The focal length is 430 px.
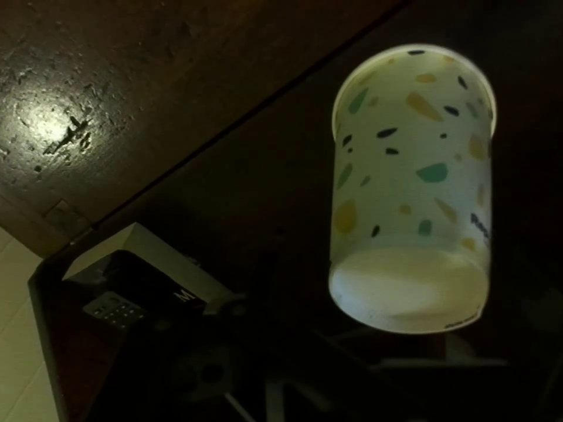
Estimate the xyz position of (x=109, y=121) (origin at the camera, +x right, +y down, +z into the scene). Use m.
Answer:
(-0.112, -0.059, 0.292)

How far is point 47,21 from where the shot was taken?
0.249 m

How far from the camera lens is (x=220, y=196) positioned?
1.045 ft

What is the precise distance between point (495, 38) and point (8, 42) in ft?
0.883

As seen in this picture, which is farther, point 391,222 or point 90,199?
point 90,199

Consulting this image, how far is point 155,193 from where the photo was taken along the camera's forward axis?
334 mm

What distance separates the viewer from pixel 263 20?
0.707 feet

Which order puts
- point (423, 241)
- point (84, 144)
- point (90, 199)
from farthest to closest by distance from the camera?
point (90, 199), point (84, 144), point (423, 241)

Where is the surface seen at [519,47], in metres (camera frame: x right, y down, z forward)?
(0.111, -0.076, 0.192)

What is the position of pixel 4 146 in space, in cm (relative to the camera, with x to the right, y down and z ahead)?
(-20.4, -4.7, 33.7)

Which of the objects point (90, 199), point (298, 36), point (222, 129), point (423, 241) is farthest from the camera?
point (90, 199)

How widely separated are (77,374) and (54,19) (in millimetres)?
328

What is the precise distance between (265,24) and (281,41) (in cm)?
1.1

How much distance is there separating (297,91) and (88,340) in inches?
13.75

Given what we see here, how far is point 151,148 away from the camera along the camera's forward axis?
30.1 cm

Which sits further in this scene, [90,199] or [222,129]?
[90,199]

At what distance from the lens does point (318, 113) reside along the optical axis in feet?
0.809

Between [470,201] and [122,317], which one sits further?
[122,317]

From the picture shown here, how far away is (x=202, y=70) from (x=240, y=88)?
23 mm

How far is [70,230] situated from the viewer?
1.309 feet

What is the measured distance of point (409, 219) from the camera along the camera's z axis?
5.83 inches

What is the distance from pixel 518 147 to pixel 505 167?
15 millimetres

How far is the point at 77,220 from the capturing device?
0.385 metres
